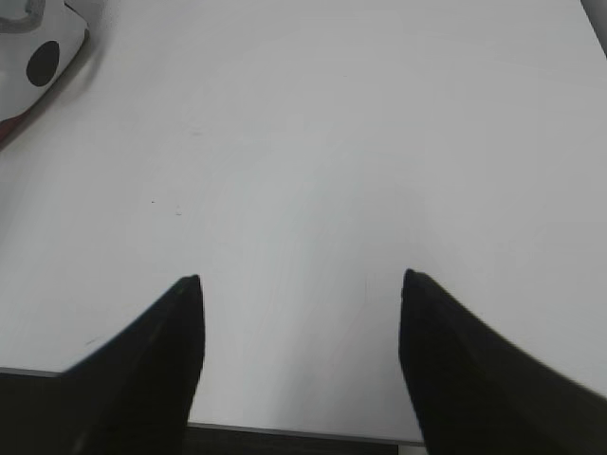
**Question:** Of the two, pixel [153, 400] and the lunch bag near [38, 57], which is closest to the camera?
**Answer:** Pixel [153, 400].

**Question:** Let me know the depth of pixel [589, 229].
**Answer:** Approximately 38.9 cm.

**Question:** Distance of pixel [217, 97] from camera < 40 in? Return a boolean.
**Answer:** True

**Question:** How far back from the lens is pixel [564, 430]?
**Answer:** Approximately 5.9 cm.

